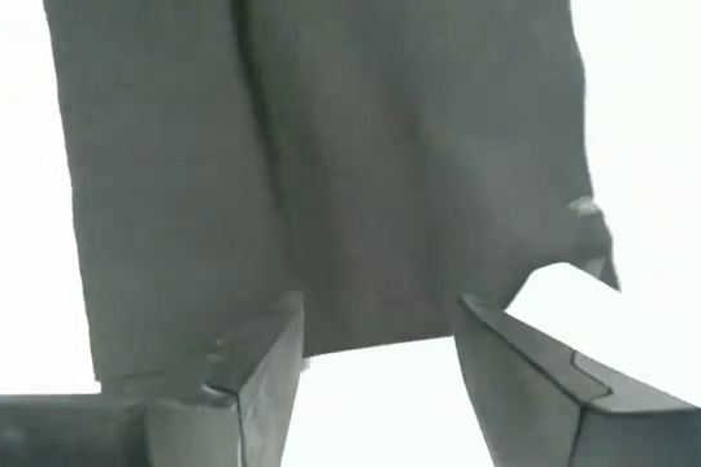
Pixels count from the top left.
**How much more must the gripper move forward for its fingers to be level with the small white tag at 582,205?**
44 millimetres ahead.

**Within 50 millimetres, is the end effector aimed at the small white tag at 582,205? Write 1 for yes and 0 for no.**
0

